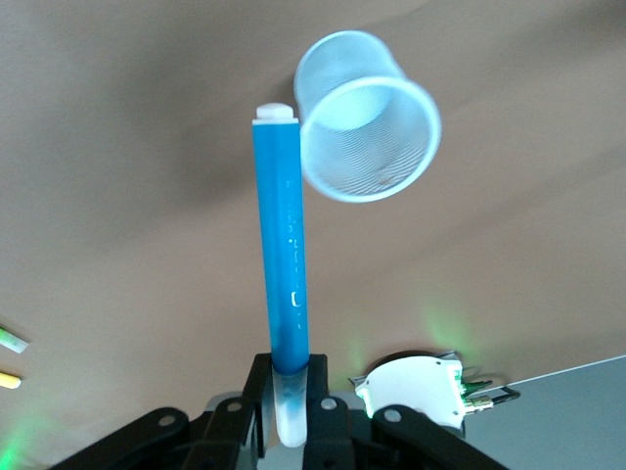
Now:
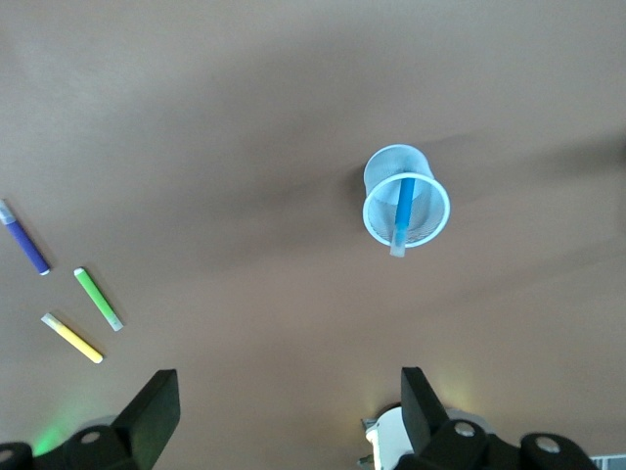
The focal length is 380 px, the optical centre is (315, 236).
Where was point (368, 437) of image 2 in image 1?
[358, 394]
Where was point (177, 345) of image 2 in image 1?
[109, 349]
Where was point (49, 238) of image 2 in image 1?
out of view
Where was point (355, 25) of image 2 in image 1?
out of view
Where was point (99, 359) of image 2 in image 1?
[16, 383]
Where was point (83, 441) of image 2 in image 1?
on the gripper
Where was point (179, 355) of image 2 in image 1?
[117, 359]
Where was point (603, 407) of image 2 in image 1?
[608, 318]
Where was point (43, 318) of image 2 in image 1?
out of view
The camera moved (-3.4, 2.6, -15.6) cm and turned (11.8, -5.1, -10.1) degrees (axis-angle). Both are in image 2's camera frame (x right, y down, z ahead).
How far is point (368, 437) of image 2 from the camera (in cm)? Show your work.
Same point in image 1: (358, 394)
Lens distortion: small
Corrected for the turn = (358, 394) rotated by (-11.8, 5.1, 10.1) degrees = (360, 508)
Disparity in y = 508 - 437 = 71 px
Pixels from centre = 508 - 236 = 272 px
Depth = (focal length * move down - pixels from centre * move ahead) / disparity = (380 * 2.6 - 272 * (-15.6)) / 71 = (988 - (-4243.2)) / 71 = 5231.2 / 71 = 73.7 cm
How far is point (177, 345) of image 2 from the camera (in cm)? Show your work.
Same point in image 1: (109, 349)
Lens distortion: small
Corrected for the turn = (109, 349) rotated by (-11.8, 5.1, 10.1) degrees = (114, 395)
Disparity in x = 114 - 177 = -63 px
Pixels from centre = 114 - 315 = -201 px
Depth = (focal length * move right - pixels from centre * move ahead) / disparity = (380 * (-3.4) - (-201) * (-15.6)) / (-63) = (-1292 - 3135.6) / (-63) = -4427.6 / (-63) = 70.3 cm
